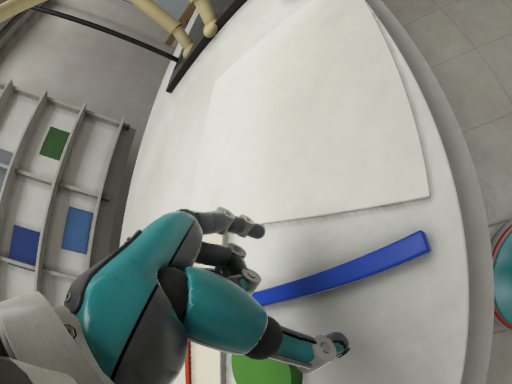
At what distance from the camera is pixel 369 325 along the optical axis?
0.357ft

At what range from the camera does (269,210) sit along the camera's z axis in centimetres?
19.8

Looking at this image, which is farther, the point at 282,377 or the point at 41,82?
the point at 41,82

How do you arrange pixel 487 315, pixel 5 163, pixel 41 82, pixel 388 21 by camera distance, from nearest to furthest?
pixel 487 315
pixel 388 21
pixel 5 163
pixel 41 82

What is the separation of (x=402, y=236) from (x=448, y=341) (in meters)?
0.064

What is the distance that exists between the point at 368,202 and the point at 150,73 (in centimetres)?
315.0

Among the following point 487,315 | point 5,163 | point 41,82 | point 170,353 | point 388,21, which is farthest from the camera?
point 41,82

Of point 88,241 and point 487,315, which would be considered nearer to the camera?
point 487,315

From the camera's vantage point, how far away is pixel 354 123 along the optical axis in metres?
0.151

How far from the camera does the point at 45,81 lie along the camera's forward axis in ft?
5.262

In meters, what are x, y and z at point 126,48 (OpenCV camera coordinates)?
(-1.674, -1.855, 2.343)

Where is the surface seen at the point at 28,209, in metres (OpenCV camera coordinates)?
(-1.426, 0.110, 0.990)

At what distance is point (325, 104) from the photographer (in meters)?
0.177

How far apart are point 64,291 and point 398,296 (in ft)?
5.446

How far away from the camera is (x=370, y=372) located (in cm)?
9.6

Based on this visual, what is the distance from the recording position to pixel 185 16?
1909mm

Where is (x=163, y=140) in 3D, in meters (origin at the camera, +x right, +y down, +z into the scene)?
(-0.265, -0.147, 0.631)

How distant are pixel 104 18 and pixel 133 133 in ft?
7.512

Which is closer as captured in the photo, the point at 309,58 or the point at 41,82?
the point at 309,58

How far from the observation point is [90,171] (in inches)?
52.71

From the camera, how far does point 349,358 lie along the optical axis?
11.0cm

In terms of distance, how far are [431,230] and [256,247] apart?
0.466 feet

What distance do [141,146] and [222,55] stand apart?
0.765 m
